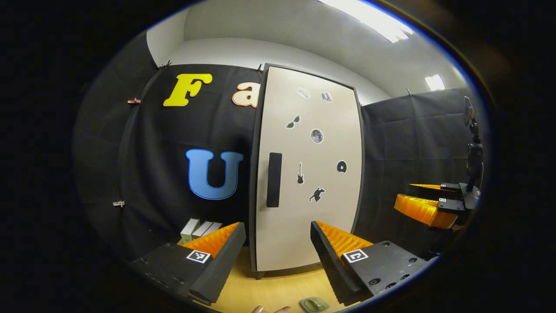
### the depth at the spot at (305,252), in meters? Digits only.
0.366

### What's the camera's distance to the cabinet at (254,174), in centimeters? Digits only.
35.8

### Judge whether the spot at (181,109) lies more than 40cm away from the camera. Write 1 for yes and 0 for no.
1

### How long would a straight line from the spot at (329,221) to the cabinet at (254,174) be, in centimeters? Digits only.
29.9

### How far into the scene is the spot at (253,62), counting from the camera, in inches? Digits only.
35.4

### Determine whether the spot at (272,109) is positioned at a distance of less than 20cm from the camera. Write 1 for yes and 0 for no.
0

